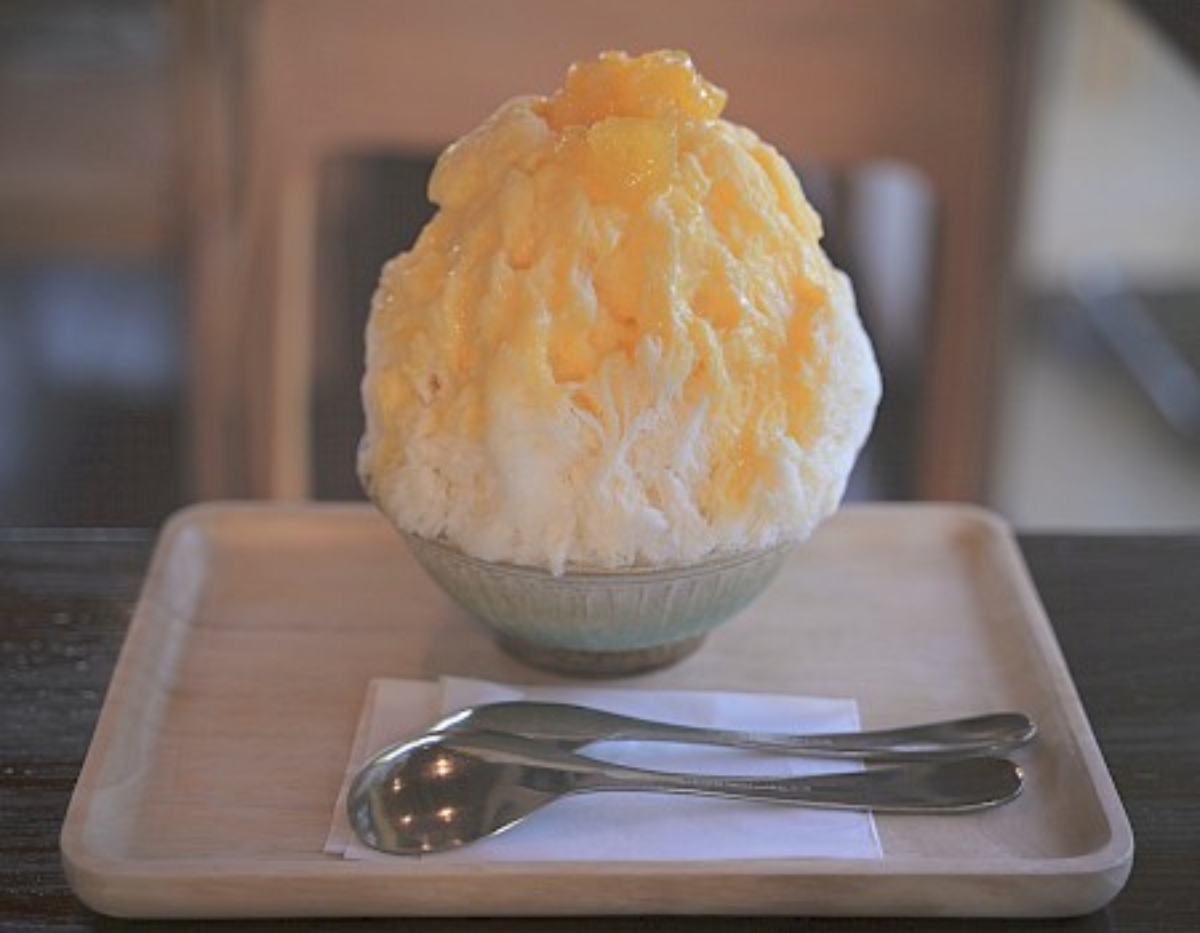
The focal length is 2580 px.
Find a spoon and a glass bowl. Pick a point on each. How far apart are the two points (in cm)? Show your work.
Spoon: at (540, 777), depth ≈ 71.2 cm
Glass bowl: at (601, 606), depth ≈ 74.0 cm
Difference in the image plane ≈ 4.9 cm
Depth difference = 74.0 - 71.2 = 2.8 cm
Straight-line distance = sqrt(difference in the image plane^2 + depth difference^2) = sqrt(4.9^2 + 2.8^2) = 5.6 cm
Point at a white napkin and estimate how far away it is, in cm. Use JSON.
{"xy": [636, 811], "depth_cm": 70.8}
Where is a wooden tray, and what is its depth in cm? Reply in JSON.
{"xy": [366, 609], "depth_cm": 82.1}
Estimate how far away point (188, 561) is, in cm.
83.8
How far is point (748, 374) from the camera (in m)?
0.73
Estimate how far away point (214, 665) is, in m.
0.79
